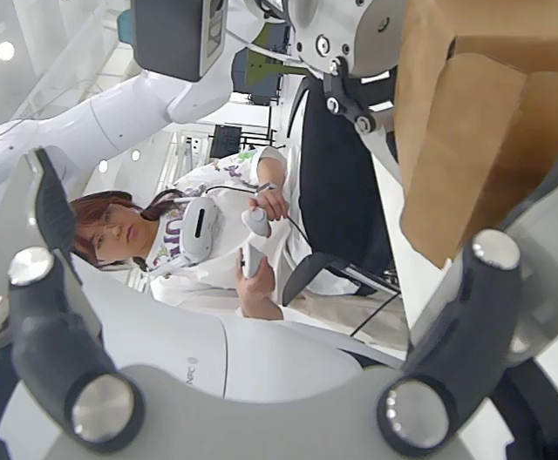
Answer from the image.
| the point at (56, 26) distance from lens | 204.3 in |
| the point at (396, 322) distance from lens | 37.9 in |
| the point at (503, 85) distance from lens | 3.9 in |
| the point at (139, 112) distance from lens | 20.9 in |
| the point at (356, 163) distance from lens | 31.6 in |
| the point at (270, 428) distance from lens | 2.6 in |
